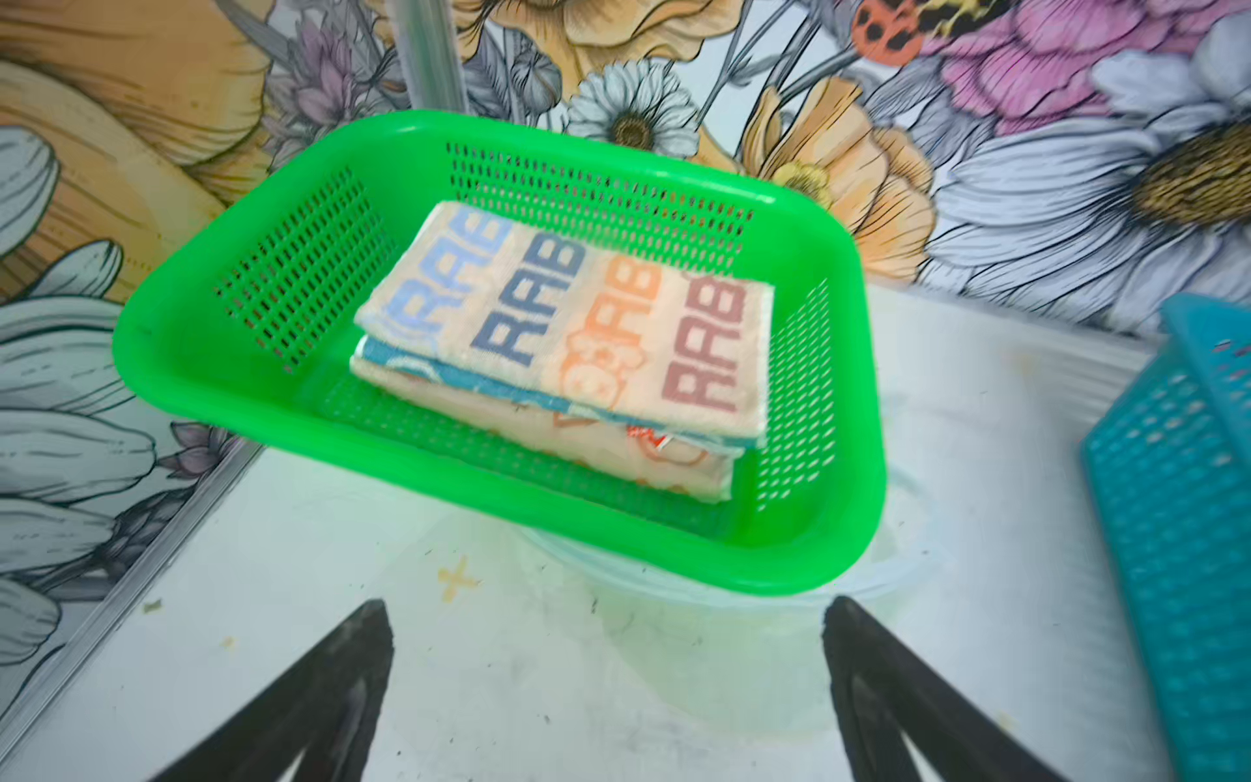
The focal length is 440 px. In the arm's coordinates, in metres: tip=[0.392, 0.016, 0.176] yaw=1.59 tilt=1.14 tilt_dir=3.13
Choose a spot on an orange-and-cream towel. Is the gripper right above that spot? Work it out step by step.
Orange-and-cream towel: at (610, 453)
Going straight down, the gripper lands at: (586, 702)
Error right in the picture ~ 0.011 m
Error up in the picture ~ 0.115 m
Picture right, in the arm's axes = (cos(yaw), sin(yaw)) = (cos(1.59), sin(1.59)) = (-0.019, 1.000)
Picture up, in the arm's axes = (-sin(yaw), cos(yaw)) = (-1.000, -0.019)
Move = error right * picture right + error up * picture up = 0.011 * (-0.019, 1.000) + 0.115 * (-1.000, -0.019) = (-0.115, 0.009) m
Target = tip + move = (0.392, 0.016) + (-0.115, 0.009) = (0.277, 0.025) m
Distance to move = sqrt((-0.115)**2 + 0.009**2) = 0.115 m
Lined up (within 0.02 m)? 0.115 >= 0.02, so no
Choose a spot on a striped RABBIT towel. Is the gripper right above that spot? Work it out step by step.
Striped RABBIT towel: at (569, 324)
Going straight down, the gripper lands at: (586, 702)
Error right in the picture ~ -0.016 m
Error up in the picture ~ 0.187 m
Picture right, in the arm's axes = (cos(yaw), sin(yaw)) = (cos(1.59), sin(1.59)) = (-0.019, 1.000)
Picture up, in the arm's axes = (-sin(yaw), cos(yaw)) = (-1.000, -0.019)
Move = error right * picture right + error up * picture up = -0.016 * (-0.019, 1.000) + 0.187 * (-1.000, -0.019) = (-0.187, -0.020) m
Target = tip + move = (0.392, 0.016) + (-0.187, -0.020) = (0.205, -0.004) m
Distance to move = sqrt((-0.187)**2 + (-0.020)**2) = 0.188 m
Lined up (within 0.02 m)? 0.188 >= 0.02, so no
